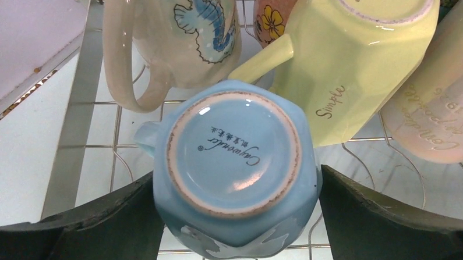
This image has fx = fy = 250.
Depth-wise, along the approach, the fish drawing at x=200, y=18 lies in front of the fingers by 7.9 centimetres.
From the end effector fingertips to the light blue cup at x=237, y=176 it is 5.9 centimetres.
